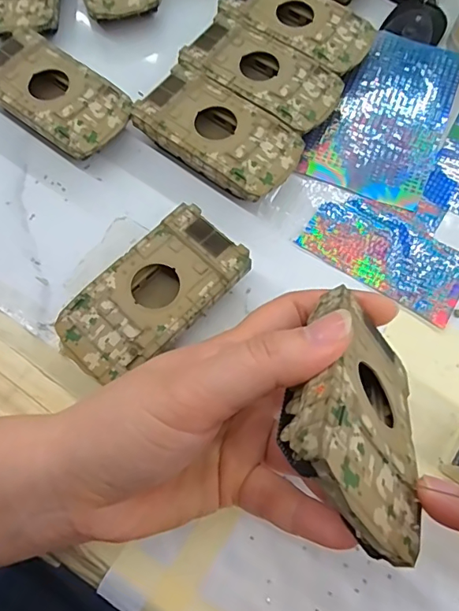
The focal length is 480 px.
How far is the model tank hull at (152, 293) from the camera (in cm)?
25.2
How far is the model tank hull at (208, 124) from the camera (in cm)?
28.8
